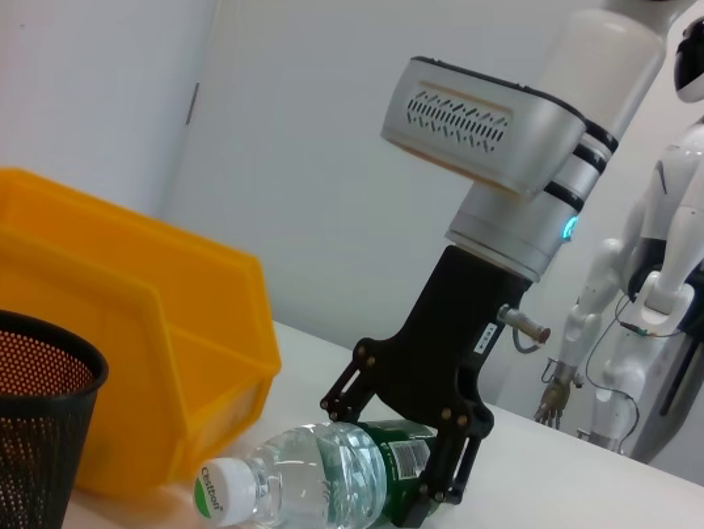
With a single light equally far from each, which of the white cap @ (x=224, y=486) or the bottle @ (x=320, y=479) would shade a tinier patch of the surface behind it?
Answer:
the white cap
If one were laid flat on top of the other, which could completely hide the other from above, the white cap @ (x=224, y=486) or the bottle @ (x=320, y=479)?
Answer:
the bottle
